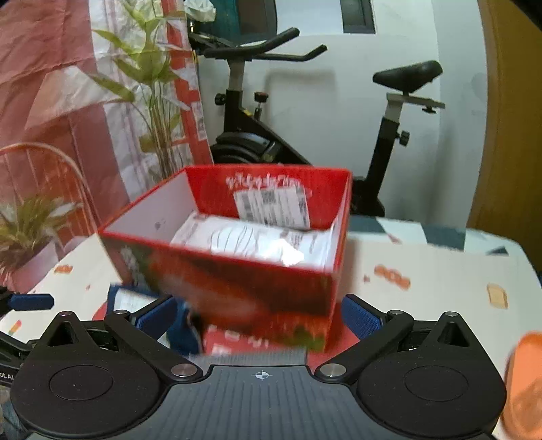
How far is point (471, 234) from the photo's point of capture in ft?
1.25

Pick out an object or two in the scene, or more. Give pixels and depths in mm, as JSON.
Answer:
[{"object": "exercise bike", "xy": [257, 135], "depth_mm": 926}, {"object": "blue packet", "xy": [136, 301], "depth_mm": 282}]

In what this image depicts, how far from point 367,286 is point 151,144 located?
2.247ft

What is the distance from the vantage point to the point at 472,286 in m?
0.28

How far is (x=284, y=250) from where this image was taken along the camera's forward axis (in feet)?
1.18

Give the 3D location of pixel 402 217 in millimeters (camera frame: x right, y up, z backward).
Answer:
(719, 95, -1113)

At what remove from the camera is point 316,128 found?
1064mm

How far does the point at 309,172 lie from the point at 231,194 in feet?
0.48

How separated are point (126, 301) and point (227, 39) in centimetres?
144.1

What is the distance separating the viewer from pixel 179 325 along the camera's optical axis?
26.0 centimetres

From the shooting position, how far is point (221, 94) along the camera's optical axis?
0.88 metres

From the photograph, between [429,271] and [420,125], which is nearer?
[429,271]

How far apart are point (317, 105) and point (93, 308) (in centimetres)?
110.4

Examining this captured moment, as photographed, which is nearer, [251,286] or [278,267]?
[278,267]

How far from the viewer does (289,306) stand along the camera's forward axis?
0.730 feet

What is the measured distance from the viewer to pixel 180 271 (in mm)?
255

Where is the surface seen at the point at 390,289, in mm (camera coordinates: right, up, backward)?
(183, -74, -314)

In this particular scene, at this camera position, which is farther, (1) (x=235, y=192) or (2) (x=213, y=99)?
(2) (x=213, y=99)
